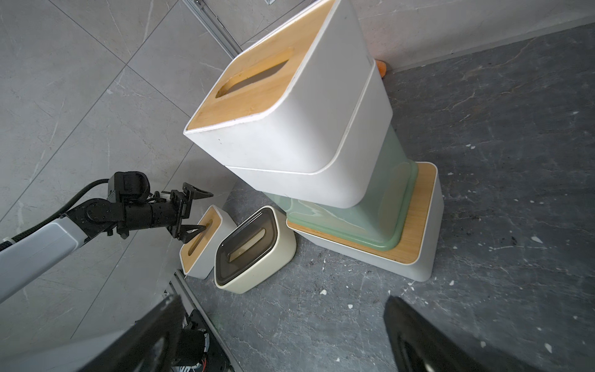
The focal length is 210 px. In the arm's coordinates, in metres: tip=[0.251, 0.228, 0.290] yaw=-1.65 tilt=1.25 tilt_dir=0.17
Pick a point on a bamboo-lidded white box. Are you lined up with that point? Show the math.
Bamboo-lidded white box: pixel (283, 106)
Where the gripper would land, going straight down: (416, 352)
Error right in the picture ~ 0.021 m (as if seen from straight overhead; perspective puts the point's pixel left of the landing spot)
Error up in the picture ~ 0.090 m
Picture right, in the arm's axes = (cos(yaw), sin(yaw)) = (cos(-1.65), sin(-1.65)) = (-0.079, -0.997)
Picture up, in the arm's axes = (-sin(yaw), cos(yaw)) = (0.997, -0.079)
Move = error right * picture right + error up * picture up = 0.021 * (-0.079, -0.997) + 0.090 * (0.997, -0.079) = (0.088, -0.028) m
New position = tip + move = (0.251, 0.228) + (0.088, -0.028) = (0.339, 0.200) m
Distance to move = sqrt(0.088**2 + (-0.028)**2) = 0.092 m
Lined up (within 0.02 m)? 0.092 >= 0.02, so no
